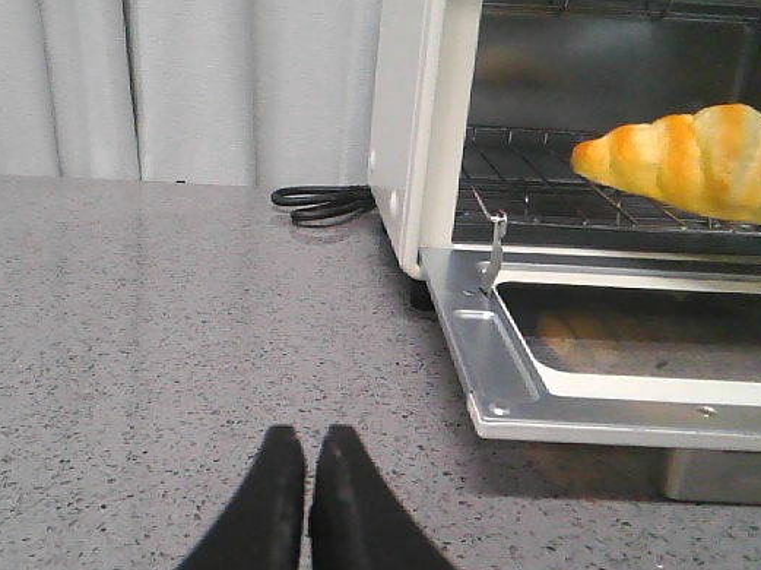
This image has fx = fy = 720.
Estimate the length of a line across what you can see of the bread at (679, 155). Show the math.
True size ≈ 4.8 cm
Edge pixels: (673, 205), (685, 114)
Size in the image = √((685 - 673)² + (205 - 114)²) = 92 px
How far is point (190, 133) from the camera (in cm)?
64.9
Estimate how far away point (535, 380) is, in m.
0.273
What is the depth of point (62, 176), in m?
0.665
